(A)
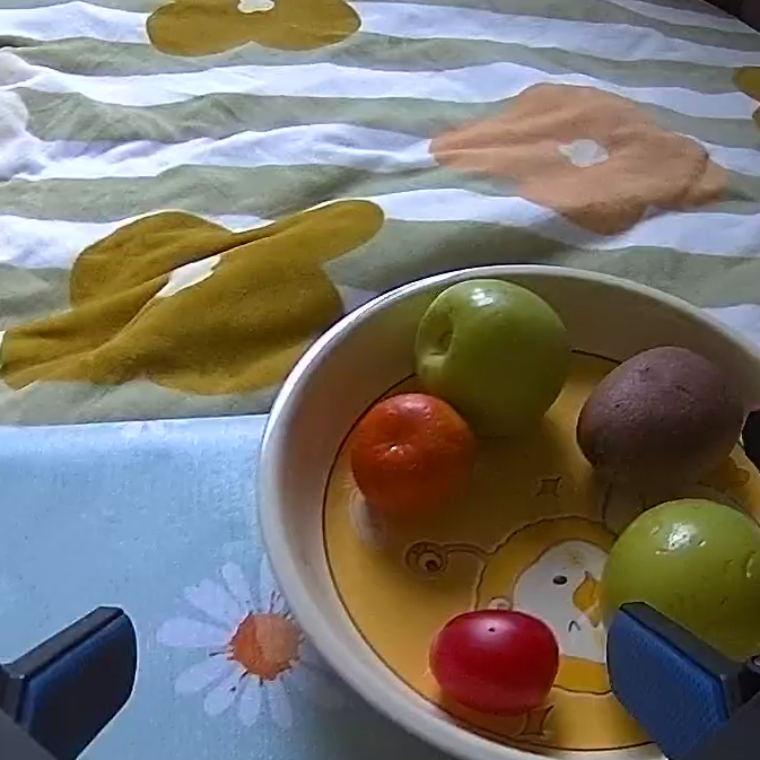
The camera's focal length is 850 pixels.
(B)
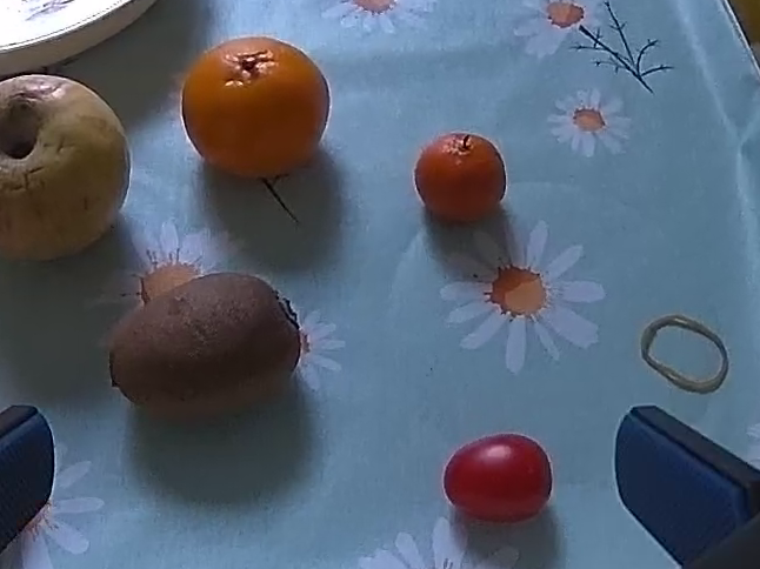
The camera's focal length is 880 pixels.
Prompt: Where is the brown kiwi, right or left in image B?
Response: Left.

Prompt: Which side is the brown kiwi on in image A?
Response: Right.

